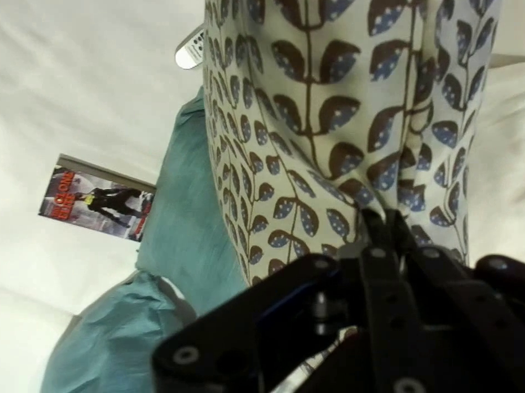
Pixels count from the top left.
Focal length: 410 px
the book located at 99,200 broader than 20 cm
No
What's the spatial distance between the plain teal pillow located at 187,253 and the book located at 99,200?
18.6 cm
